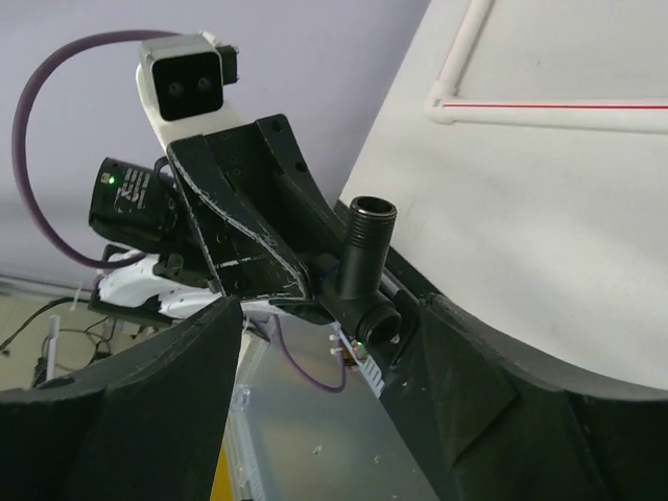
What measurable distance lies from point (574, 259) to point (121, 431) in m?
0.376

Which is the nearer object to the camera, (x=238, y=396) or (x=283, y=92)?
(x=283, y=92)

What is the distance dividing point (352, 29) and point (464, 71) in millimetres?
251

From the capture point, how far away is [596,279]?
1.089ft

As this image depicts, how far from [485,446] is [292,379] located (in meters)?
0.677

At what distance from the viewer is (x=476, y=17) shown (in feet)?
1.696

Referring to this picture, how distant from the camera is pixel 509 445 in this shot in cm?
7.6

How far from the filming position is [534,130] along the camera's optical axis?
0.421 meters

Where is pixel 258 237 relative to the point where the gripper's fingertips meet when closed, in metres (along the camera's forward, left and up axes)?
(0.056, 0.037, 0.027)

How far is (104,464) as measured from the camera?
63 mm

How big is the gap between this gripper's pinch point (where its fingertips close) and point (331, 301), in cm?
3.8

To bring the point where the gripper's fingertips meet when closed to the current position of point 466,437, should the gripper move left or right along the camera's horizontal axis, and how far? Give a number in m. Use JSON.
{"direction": "right", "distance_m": 0.034}

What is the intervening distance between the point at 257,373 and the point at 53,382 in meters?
0.841

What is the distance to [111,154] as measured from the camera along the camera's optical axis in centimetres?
64.6

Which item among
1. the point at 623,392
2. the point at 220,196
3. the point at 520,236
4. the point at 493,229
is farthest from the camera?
the point at 493,229

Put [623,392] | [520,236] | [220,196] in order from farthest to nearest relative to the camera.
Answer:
[520,236]
[220,196]
[623,392]

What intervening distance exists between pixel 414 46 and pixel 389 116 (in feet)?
0.388

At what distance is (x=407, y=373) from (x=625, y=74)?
36.4cm

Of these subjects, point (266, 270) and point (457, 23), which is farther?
point (457, 23)

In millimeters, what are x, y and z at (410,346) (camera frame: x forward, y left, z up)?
(490, -91, -109)

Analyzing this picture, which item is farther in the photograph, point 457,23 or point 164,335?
point 457,23

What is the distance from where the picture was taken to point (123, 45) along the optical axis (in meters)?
0.589

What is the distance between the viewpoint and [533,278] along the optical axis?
38.0 centimetres

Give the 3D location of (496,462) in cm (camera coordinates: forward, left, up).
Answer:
(8.3, -3.3, -4.2)

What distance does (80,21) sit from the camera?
0.564 meters

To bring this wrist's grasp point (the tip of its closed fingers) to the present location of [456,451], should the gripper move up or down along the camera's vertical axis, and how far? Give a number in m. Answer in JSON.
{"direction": "down", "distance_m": 0.035}

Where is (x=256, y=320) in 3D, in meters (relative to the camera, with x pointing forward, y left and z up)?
(0.868, 0.168, -0.139)
